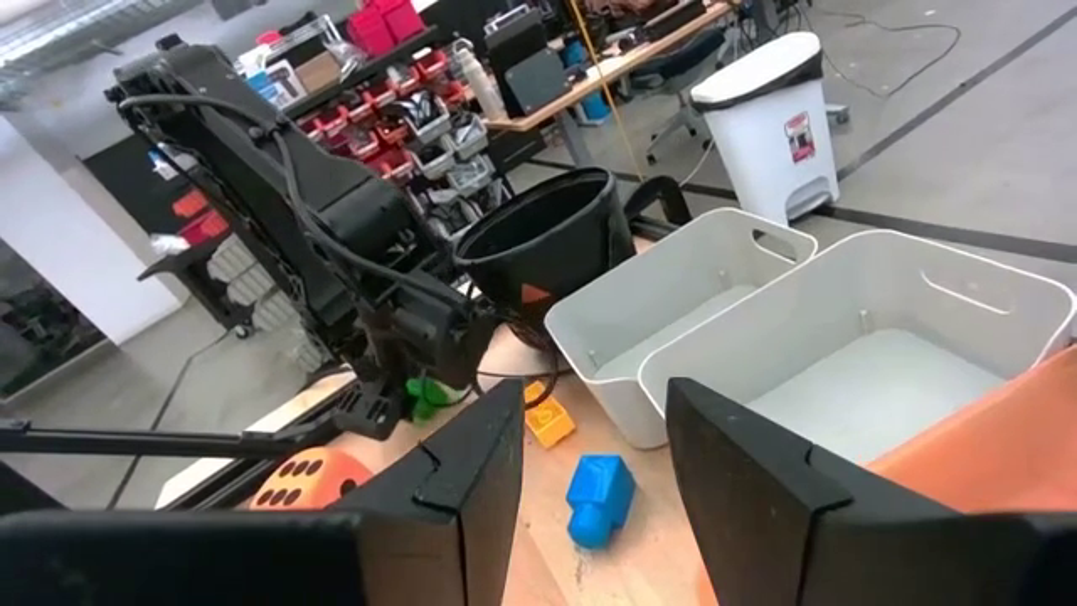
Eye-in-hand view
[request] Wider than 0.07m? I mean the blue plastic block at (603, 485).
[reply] nope
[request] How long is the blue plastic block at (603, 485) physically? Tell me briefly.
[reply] Maybe 0.062m.
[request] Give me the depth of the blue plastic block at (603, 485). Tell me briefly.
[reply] Maybe 0.360m.
